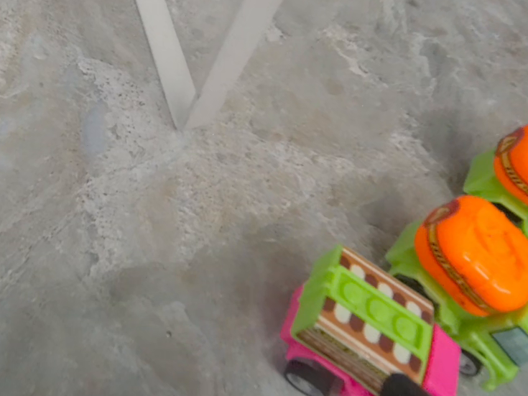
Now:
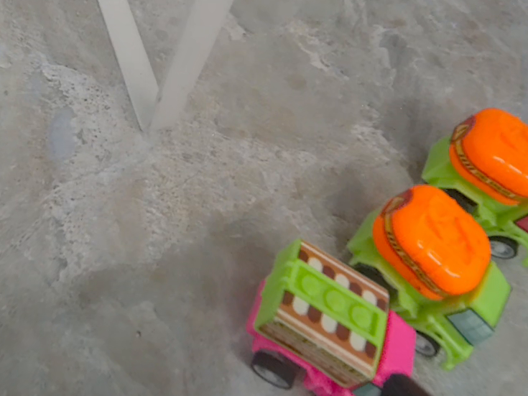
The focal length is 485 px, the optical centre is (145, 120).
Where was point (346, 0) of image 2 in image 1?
[386, 6]
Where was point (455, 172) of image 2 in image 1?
[500, 185]
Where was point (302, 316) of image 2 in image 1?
[344, 324]
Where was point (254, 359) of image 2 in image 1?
[288, 367]
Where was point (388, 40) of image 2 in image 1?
[428, 49]
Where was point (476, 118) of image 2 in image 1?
[525, 130]
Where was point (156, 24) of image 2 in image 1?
[192, 22]
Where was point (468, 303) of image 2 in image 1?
[515, 321]
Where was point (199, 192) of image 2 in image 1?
[233, 194]
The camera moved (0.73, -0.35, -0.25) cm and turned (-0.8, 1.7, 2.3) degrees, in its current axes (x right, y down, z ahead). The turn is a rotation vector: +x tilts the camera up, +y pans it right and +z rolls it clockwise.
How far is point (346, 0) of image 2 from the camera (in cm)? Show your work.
Match in image 1: (386, 6)
Lens distortion: small, but non-square pixels can throw off triangulation
Depth ≈ 23.3 cm
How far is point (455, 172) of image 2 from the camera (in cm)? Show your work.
Match in image 1: (500, 185)
Lens distortion: small
Without the rotation = (500, 185) rotated by (0.8, -1.7, -2.3) degrees = (480, 163)
Parallax in x = 480 - 455 = 25 px
Pixels from centre = 480 - 145 = 335 px
Depth = (focal length × move right - pixels from centre × move ahead) / parallax = (485 × 0.73 - 335 × (-0.25)) / 25 = (354.05 - (-83.75)) / 25 = 437.8 / 25 = 17.5 cm
